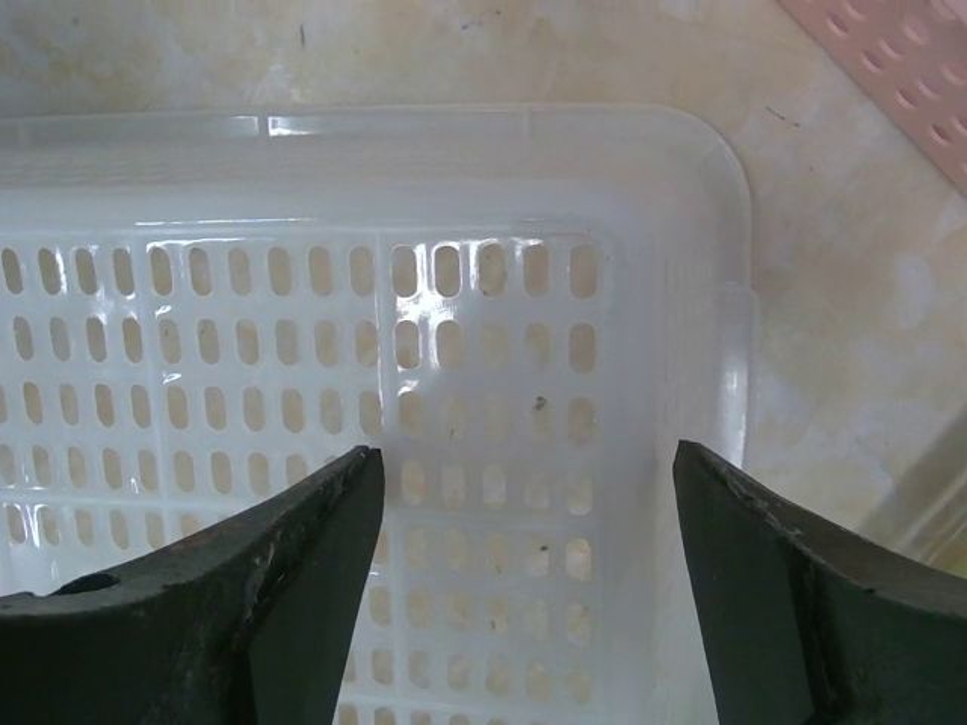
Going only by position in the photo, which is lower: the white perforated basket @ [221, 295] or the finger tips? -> The finger tips are lower in the photo.
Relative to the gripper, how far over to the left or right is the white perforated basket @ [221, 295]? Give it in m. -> Estimate: 0.080 meters left.
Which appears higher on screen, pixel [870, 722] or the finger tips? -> The finger tips are higher in the 2D image.
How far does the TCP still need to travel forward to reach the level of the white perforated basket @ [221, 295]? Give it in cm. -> About 4.3 centimeters, forward only.
